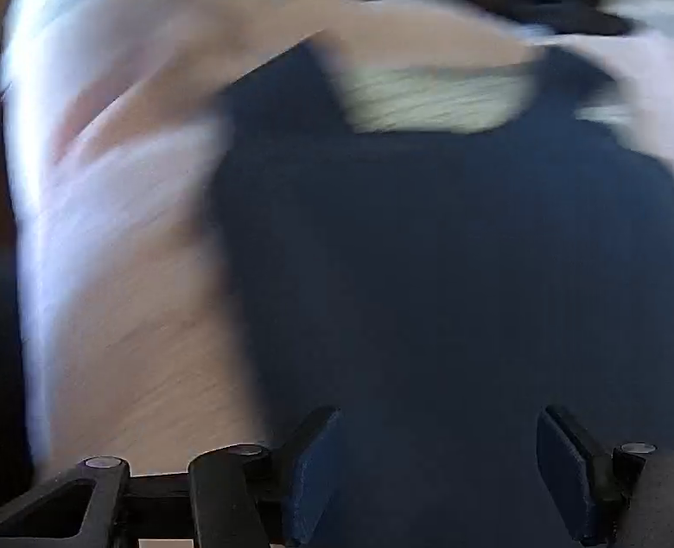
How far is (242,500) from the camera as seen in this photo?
0.268 ft

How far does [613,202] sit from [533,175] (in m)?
0.057

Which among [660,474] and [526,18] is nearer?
[660,474]

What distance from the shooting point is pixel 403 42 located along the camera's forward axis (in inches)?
18.01

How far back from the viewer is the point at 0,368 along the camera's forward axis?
308 millimetres

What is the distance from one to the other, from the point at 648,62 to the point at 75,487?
66.7cm

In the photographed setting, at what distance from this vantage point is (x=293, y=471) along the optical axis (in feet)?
0.322

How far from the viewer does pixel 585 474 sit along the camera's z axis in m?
0.094

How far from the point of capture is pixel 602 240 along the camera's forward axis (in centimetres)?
35.0

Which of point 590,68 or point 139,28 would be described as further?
point 590,68

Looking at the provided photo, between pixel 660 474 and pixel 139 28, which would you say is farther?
pixel 139 28

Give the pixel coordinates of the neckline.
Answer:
(438, 99)

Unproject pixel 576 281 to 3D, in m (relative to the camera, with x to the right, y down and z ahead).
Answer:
(0.124, 0.004, 0.320)

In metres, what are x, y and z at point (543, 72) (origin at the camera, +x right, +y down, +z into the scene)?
(0.164, -0.165, 0.488)

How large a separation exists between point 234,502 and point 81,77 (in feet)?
1.105

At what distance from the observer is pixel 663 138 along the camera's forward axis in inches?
19.30

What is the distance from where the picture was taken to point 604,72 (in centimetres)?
53.4

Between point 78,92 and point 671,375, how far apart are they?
35.6 cm
